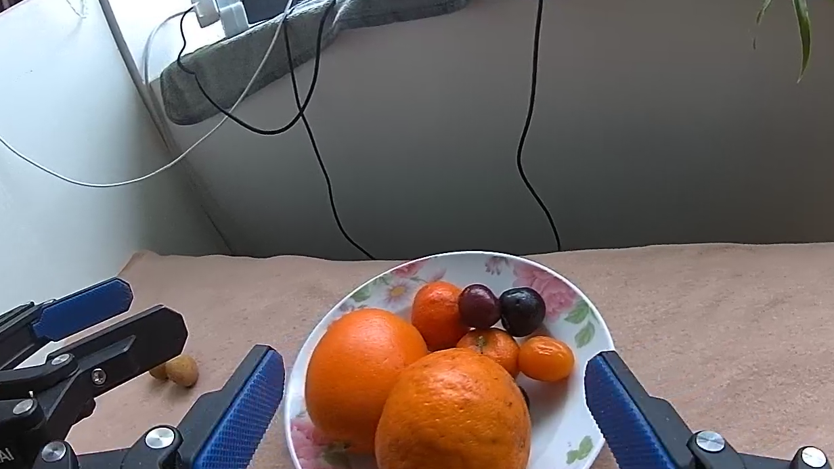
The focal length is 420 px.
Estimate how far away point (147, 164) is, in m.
0.483
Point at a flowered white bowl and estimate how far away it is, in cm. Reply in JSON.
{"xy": [571, 442], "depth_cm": 16.5}
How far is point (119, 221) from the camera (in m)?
0.438
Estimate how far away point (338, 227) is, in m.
0.515
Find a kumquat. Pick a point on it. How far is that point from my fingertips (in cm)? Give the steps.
Where the fingertips would meet: pixel (435, 355), depth: about 12.9 cm
Kumquat: pixel (545, 358), depth: about 19.4 cm
Forward = object depth - fingertip depth = 19.4 - 12.9 = 6.5 cm
Right of the fingertips: about 5.5 cm
Down from the fingertips: about 2.1 cm
Distance = sqrt(forward^2 + right^2 + down^2) = sqrt(6.5^2 + 5.5^2 + 2.1^2) = 8.8 cm
